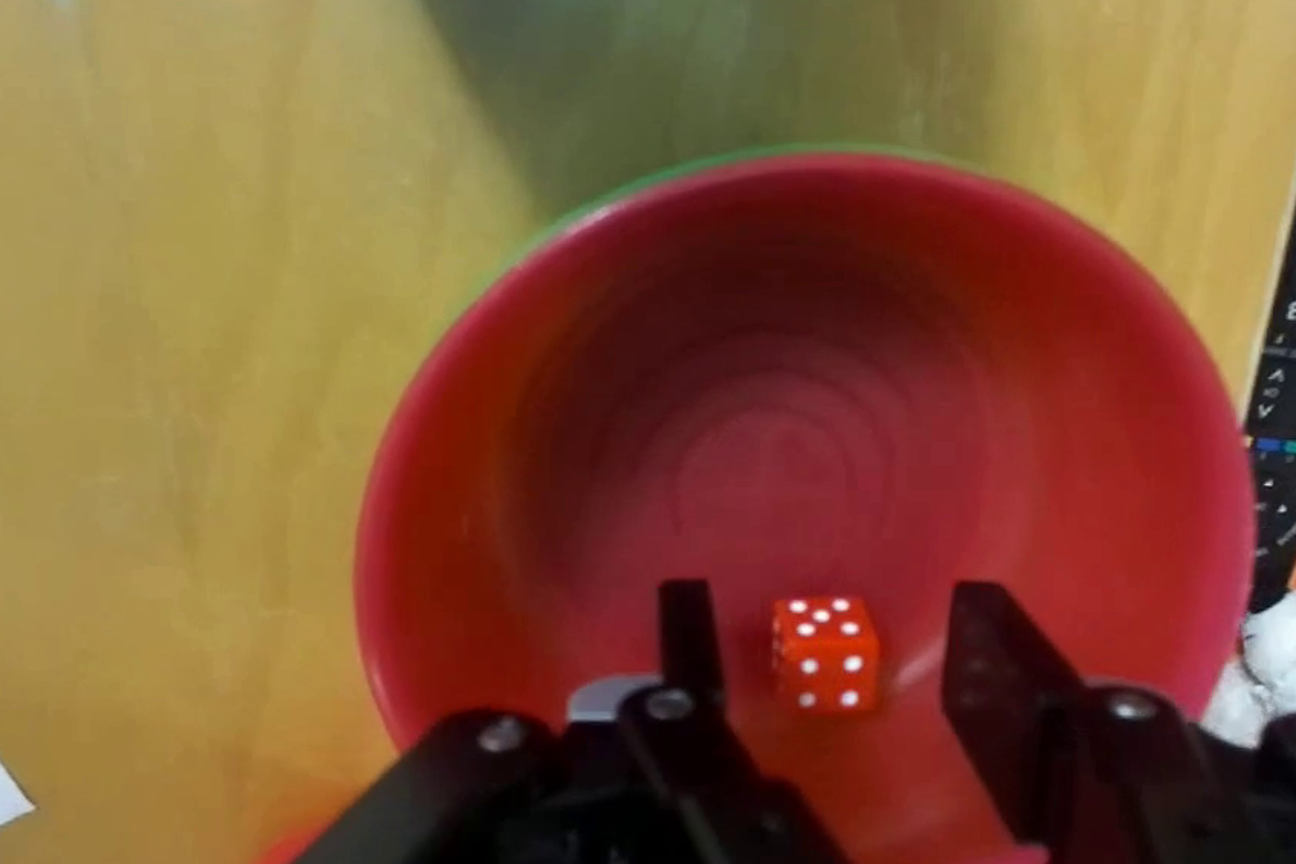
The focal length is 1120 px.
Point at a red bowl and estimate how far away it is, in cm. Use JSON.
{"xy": [767, 357], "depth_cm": 18.2}
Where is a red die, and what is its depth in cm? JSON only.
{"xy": [826, 655], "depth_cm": 18.7}
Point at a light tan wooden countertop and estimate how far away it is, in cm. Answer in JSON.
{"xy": [142, 437], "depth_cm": 19.4}
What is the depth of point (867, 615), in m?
0.191
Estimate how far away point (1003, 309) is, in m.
0.163
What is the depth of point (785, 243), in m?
0.169
